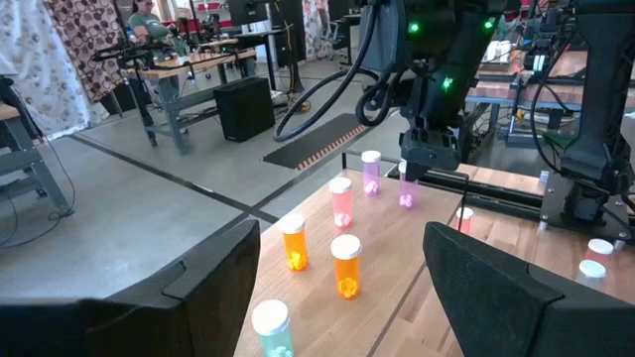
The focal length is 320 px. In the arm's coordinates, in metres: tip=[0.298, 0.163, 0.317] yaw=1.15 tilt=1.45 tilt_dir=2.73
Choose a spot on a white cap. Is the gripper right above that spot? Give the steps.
White cap: pixel (270, 315)
Spot straight below the gripper: below the picture
Gap right in the picture ~ -0.058 m
Gap up in the picture ~ 0.075 m
Picture right, in the arm's axes = (cos(yaw), sin(yaw)) = (cos(1.15), sin(1.15)) = (0.408, 0.913)
Picture up, in the arm's axes = (-sin(yaw), cos(yaw)) = (-0.913, 0.408)
Move = gap right * picture right + gap up * picture up = -0.058 * (0.408, 0.913) + 0.075 * (-0.913, 0.408) = (-0.092, -0.022) m
Goal = tip + move = (0.298, 0.163) + (-0.092, -0.022) = (0.206, 0.141) m
Distance to move = sqrt((-0.092)**2 + (-0.022)**2) = 0.095 m
Lined up (within 0.02 m)? 0.095 >= 0.02, so no
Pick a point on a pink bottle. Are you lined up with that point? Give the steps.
Pink bottle: pixel (340, 184)
Spot straight below the gripper: below the picture
Gap right in the picture ~ 0.004 m
Gap up in the picture ~ 0.260 m
Picture right, in the arm's axes = (cos(yaw), sin(yaw)) = (cos(1.15), sin(1.15)) = (0.408, 0.913)
Picture up, in the arm's axes = (-sin(yaw), cos(yaw)) = (-0.913, 0.408)
Move = gap right * picture right + gap up * picture up = 0.004 * (0.408, 0.913) + 0.260 * (-0.913, 0.408) = (-0.236, 0.110) m
Goal = tip + move = (0.298, 0.163) + (-0.236, 0.110) = (0.062, 0.273) m
Distance to move = sqrt((-0.236)**2 + 0.110**2) = 0.260 m
Lined up (within 0.02 m)? 0.260 >= 0.02, so no
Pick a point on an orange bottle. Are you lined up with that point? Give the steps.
Orange bottle: pixel (292, 223)
Spot straight below the gripper: below the picture
Gap right in the picture ~ -0.051 m
Gap up in the picture ~ 0.187 m
Picture right, in the arm's axes = (cos(yaw), sin(yaw)) = (cos(1.15), sin(1.15)) = (0.408, 0.913)
Picture up, in the arm's axes = (-sin(yaw), cos(yaw)) = (-0.913, 0.408)
Move = gap right * picture right + gap up * picture up = -0.051 * (0.408, 0.913) + 0.187 * (-0.913, 0.408) = (-0.192, 0.030) m
Goal = tip + move = (0.298, 0.163) + (-0.192, 0.030) = (0.106, 0.193) m
Distance to move = sqrt((-0.192)**2 + 0.030**2) = 0.194 m
Lined up (within 0.02 m)? 0.194 >= 0.02, so no
